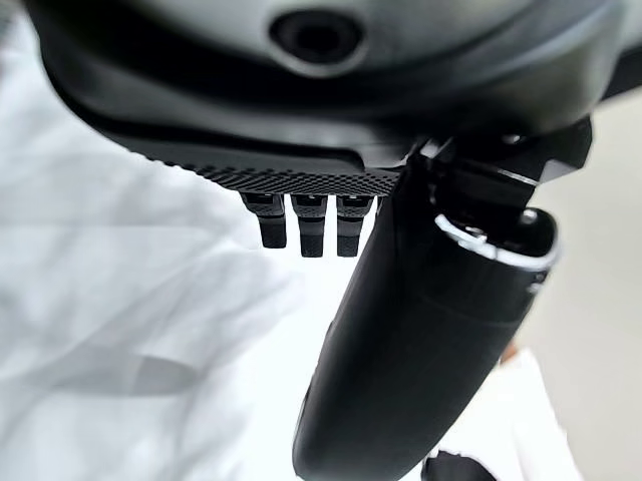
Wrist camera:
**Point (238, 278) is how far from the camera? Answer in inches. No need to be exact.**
7

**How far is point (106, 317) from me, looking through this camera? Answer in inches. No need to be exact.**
7

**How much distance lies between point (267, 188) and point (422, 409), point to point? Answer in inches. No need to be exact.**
3

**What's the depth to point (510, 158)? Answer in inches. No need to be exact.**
2

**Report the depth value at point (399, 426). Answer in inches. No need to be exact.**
3

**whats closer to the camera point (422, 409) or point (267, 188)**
point (422, 409)

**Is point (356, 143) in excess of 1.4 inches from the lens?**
yes

